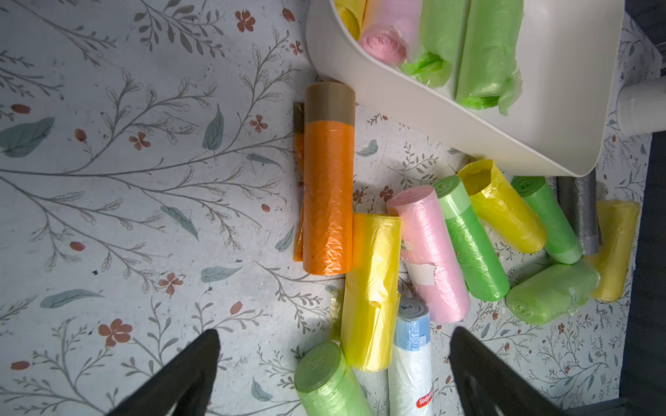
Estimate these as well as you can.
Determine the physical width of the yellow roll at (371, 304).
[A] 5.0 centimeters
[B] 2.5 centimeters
A
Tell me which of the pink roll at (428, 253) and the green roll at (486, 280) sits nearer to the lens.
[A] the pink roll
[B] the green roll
A
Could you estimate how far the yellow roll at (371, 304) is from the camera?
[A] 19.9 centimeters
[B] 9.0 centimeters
A
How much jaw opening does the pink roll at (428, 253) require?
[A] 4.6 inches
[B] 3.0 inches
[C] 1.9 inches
C
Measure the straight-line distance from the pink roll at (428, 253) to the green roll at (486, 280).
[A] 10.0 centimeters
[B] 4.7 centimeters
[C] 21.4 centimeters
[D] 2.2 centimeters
A
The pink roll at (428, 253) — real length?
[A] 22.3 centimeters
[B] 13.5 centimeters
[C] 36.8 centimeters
B
